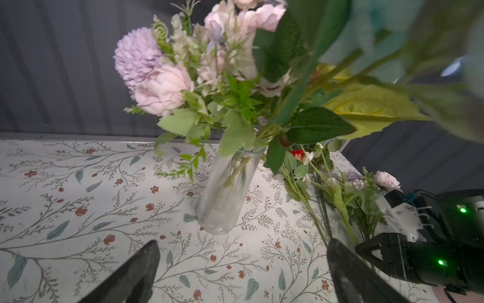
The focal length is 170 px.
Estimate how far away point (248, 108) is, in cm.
14.6
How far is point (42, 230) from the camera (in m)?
0.261
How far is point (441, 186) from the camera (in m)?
0.506
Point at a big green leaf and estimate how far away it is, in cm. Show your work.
Position in the image: (179, 122)
Endpoints: (170, 132), (184, 108)
Span in the image = √((184 - 170)² + (132 - 108)²) = 28 px
True span ≈ 2.5 cm
Distance from the camera = focal length · true span / span in the image = 170 · 2.5 / 28 = 15.2 cm
